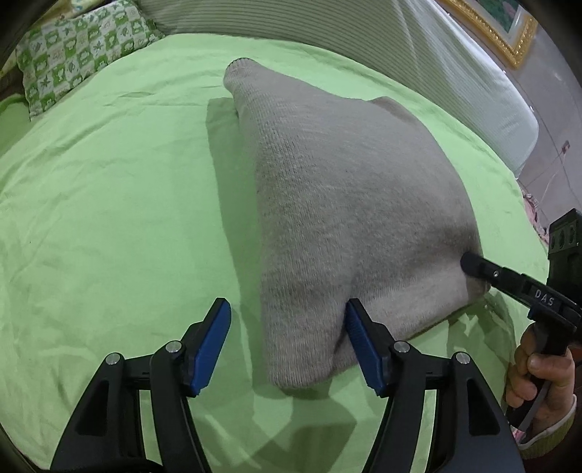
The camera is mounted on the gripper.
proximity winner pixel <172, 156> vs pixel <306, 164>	pixel <306, 164>
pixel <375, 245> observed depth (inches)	4.5
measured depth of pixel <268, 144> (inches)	4.4
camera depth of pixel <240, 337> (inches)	4.5
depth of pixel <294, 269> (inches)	3.7
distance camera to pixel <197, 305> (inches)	4.6
